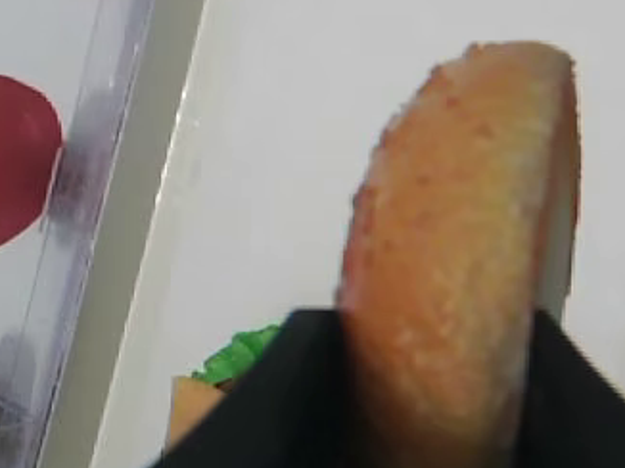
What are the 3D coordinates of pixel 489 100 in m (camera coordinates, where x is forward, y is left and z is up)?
(0.112, -0.021, 0.016)

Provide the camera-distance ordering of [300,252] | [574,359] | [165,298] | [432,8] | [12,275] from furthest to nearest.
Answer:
[12,275], [165,298], [300,252], [432,8], [574,359]

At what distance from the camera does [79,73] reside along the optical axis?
45.8cm

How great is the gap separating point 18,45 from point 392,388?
42.1 centimetres

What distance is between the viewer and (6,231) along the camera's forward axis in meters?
0.433

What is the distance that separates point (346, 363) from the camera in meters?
0.112

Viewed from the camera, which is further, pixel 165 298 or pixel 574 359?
pixel 165 298

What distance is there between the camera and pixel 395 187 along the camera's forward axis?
4.31 inches

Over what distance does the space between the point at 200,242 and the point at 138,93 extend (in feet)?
0.232

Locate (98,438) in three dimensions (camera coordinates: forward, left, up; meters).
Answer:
(0.450, 0.096, -0.093)

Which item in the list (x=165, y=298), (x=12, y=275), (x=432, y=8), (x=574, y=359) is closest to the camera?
(x=574, y=359)

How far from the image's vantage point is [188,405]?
1.167ft

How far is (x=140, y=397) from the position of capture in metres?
0.441

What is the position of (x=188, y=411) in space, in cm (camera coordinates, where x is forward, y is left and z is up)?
(35.5, 4.4, -6.4)

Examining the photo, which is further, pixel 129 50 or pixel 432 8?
pixel 129 50

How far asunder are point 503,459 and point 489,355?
0.039 ft

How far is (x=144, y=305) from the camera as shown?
441 mm

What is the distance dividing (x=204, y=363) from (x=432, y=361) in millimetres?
332

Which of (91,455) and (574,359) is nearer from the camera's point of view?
(574,359)

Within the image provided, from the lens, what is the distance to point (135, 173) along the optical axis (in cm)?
42.6

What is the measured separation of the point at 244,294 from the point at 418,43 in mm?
132

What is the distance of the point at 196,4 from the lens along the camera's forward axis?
16.67 inches

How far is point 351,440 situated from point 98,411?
354 mm
